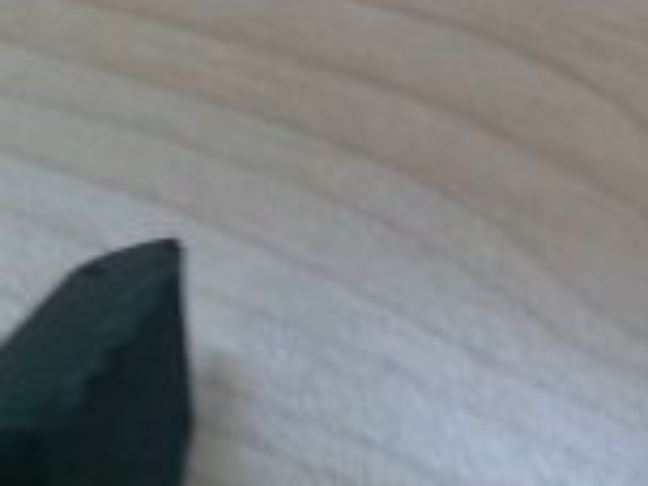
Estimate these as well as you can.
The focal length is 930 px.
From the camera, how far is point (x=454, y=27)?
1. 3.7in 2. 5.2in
2
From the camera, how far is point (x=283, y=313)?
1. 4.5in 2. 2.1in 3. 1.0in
1
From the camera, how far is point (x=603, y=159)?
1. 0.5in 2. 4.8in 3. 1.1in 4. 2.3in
2
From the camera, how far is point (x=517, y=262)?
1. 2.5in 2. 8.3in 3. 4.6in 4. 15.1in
3
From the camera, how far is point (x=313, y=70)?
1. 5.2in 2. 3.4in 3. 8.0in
1
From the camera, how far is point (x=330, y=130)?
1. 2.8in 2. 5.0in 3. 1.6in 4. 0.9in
2
